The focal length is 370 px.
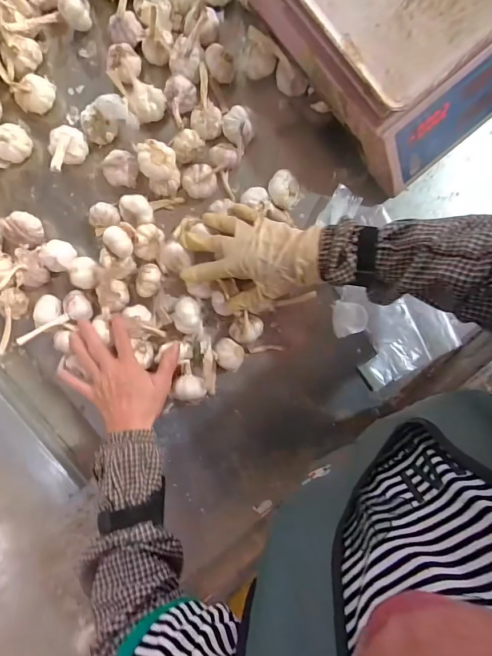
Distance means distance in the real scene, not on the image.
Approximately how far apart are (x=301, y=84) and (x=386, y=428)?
45.6 cm

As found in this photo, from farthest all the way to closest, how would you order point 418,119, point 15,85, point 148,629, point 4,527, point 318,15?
point 4,527 → point 15,85 → point 418,119 → point 318,15 → point 148,629

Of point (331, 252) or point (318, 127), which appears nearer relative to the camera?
point (331, 252)

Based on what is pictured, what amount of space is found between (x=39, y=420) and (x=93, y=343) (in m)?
0.165

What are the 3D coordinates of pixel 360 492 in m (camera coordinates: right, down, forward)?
(0.091, 0.130, 0.292)

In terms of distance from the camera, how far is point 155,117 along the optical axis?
0.506 m

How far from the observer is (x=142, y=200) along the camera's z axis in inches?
19.65

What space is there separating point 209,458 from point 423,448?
35.5cm

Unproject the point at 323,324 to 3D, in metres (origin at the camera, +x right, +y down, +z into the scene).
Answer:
(0.114, -0.005, 0.543)

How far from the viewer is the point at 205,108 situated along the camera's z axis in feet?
1.637

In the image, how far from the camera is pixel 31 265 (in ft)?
1.677

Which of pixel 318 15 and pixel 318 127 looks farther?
pixel 318 127

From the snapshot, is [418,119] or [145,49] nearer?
[418,119]

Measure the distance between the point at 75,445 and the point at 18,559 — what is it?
200 millimetres

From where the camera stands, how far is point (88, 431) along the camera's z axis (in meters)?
0.563

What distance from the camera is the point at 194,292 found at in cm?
51.2

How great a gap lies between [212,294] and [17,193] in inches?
12.81

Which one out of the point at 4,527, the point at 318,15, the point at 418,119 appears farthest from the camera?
the point at 4,527

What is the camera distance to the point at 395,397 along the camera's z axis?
538 millimetres

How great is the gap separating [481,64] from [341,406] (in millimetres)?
460

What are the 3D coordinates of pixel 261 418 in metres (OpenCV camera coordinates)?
(0.023, 0.140, 0.567)

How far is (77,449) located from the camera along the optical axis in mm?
560

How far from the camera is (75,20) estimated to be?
1.606ft
